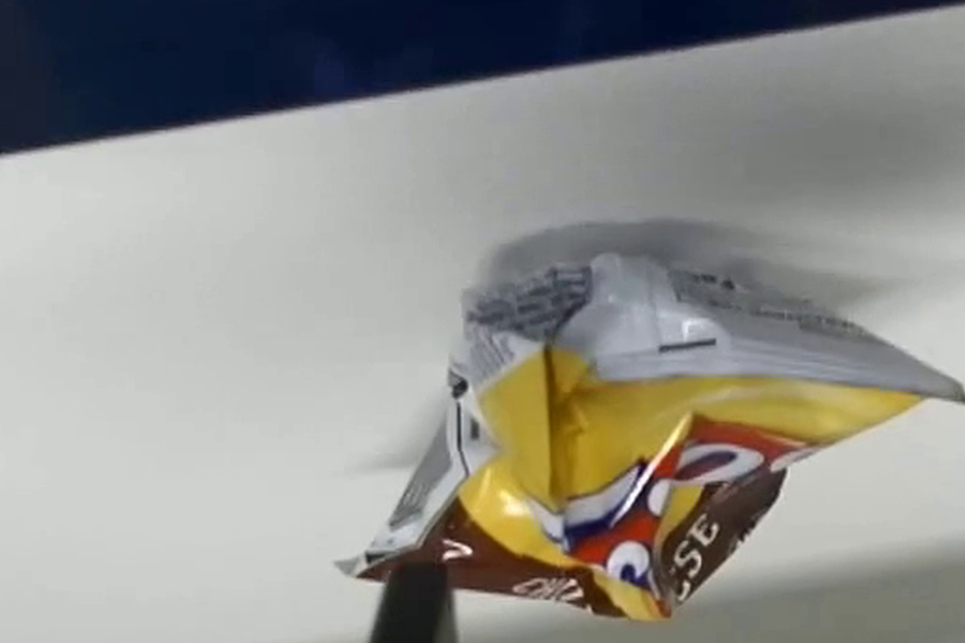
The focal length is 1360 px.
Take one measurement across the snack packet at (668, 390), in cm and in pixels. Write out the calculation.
Physical span ~ 7.9 cm
Opposite edges: (633, 617), (688, 263)
Span in pixels = sqrt((688 - 633)**2 + (617 - 263)**2) = 358 px
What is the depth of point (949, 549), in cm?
45.6
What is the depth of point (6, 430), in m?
0.320
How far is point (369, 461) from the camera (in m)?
0.355
